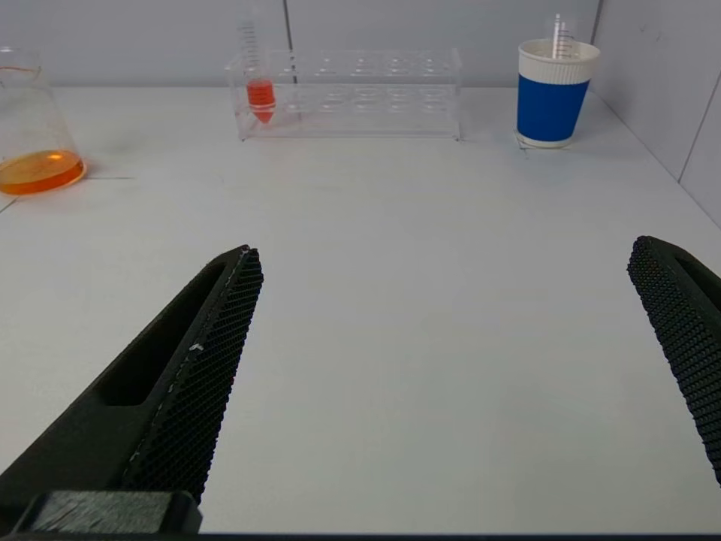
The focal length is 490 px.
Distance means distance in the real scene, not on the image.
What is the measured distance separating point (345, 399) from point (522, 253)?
17.6cm

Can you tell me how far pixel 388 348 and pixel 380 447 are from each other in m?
0.07

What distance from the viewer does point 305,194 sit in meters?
0.44

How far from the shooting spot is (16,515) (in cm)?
6.6

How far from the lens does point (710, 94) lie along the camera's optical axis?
1.234 ft

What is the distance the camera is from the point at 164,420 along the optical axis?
7.8cm

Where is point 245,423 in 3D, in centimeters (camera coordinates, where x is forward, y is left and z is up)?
(25.2, 5.8, -7.7)

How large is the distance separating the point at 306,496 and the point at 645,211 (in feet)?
1.13

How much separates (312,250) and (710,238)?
1.007 ft

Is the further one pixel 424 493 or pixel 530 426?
pixel 530 426

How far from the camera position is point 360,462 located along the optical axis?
0.23 metres

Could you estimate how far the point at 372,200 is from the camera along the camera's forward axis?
421 mm

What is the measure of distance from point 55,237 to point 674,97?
547 millimetres

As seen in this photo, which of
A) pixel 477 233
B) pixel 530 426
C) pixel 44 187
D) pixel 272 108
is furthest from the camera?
pixel 272 108

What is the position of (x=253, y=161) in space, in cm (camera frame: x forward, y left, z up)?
(49.3, 10.4, 10.6)

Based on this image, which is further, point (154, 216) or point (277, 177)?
point (277, 177)

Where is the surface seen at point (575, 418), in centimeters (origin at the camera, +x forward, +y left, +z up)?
(23.9, -11.0, -7.6)

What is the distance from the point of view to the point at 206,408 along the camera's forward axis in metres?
0.09

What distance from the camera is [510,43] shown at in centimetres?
62.8

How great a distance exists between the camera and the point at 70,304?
13.19 inches

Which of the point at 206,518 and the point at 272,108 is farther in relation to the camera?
the point at 272,108

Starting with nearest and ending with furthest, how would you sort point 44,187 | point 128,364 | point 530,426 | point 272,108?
point 128,364 < point 530,426 < point 44,187 < point 272,108

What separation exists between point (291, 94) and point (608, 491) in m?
0.48
